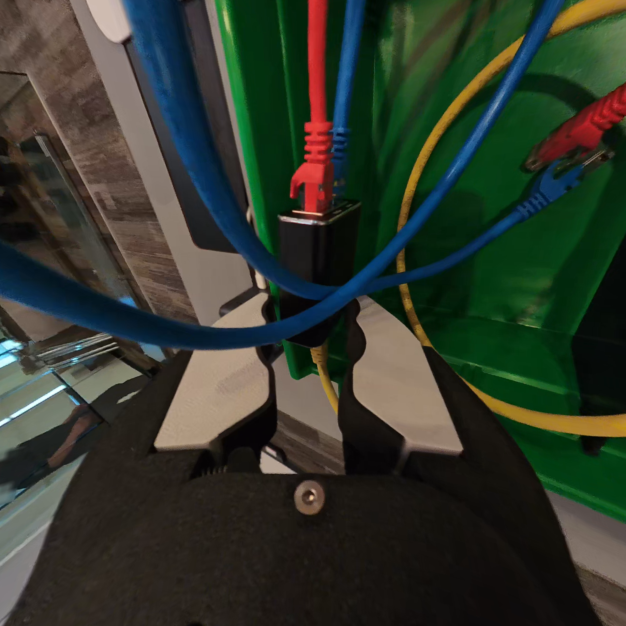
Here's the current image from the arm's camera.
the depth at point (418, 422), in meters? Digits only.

0.068

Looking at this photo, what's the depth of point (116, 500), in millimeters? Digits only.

52

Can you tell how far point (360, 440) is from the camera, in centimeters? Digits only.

7.2

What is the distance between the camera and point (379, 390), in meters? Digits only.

0.076

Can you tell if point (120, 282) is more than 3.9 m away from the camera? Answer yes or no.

no

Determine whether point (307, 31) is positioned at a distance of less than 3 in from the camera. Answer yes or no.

no

